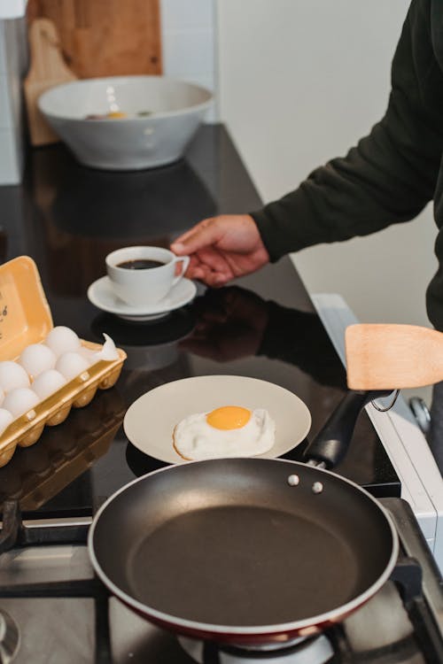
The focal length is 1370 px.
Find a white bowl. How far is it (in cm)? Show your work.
Location: (130, 129)
Edges: (47, 120), (201, 119)
Apparent size = √((201 − 47)² + (120 − 119)²) = 154 px
Physical size ≈ 28.1 cm
Depth = focal length × physical size / apparent size = 1370 × 28.1 / 154 = 250.0 cm
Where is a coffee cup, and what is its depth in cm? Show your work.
Location: (144, 274)
Edges: (109, 277), (186, 268)
Apparent size = √((186 − 109)² + (277 − 268)²) = 78 px
Physical size ≈ 10.1 cm
Depth = focal length × physical size / apparent size = 1370 × 10.1 / 78 = 177.4 cm
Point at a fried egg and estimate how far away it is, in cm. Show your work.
Location: (224, 434)
Edges: (173, 439), (275, 428)
Apparent size = √((275 − 173)² + (439 − 428)²) = 103 px
Physical size ≈ 10.7 cm
Depth = focal length × physical size / apparent size = 1370 × 10.7 / 103 = 142.3 cm
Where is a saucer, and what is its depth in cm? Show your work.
Location: (143, 311)
Edges: (89, 301), (193, 297)
Apparent size = √((193 − 89)² + (301 − 297)²) = 104 px
Physical size ≈ 13.7 cm
Depth = focal length × physical size / apparent size = 1370 × 13.7 / 104 = 180.5 cm
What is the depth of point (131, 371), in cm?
165.9
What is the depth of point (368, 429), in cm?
150.8
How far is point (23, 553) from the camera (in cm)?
133.9
